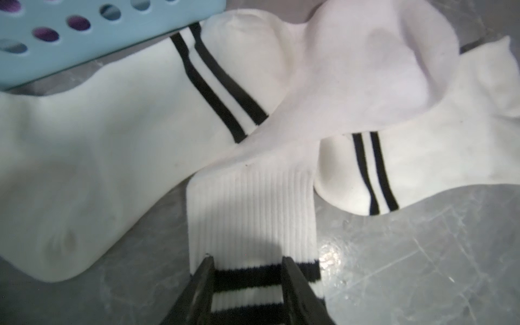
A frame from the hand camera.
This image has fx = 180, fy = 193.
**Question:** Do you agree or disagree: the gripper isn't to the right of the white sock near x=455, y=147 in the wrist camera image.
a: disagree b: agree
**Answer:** b: agree

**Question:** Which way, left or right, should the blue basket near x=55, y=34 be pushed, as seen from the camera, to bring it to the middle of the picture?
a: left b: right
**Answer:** b: right

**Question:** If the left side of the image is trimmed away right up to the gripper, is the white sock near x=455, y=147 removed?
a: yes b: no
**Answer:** b: no

